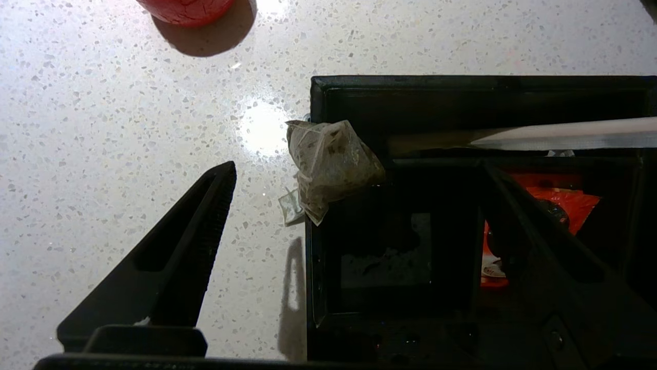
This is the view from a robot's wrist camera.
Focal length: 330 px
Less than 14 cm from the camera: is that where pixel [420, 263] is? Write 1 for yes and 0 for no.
0
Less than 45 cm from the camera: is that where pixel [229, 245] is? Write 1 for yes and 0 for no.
1
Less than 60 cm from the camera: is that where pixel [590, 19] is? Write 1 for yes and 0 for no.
1
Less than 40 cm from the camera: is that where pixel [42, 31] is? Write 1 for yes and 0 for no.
1
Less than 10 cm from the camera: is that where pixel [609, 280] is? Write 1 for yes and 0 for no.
1
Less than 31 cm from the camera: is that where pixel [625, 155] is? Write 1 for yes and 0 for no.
1
